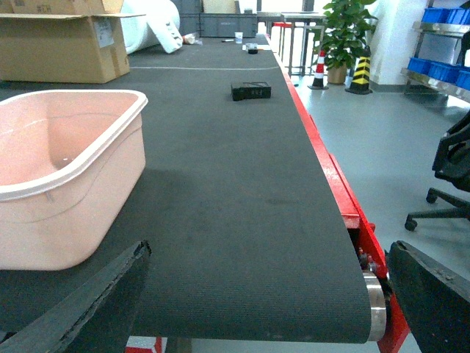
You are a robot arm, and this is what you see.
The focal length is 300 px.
Q: i need the depth for the end roller near (374,295)
A: 13.8 inches
Q: What direction, left or right, puts the gripper in line with the end roller near (374,295)?
A: right
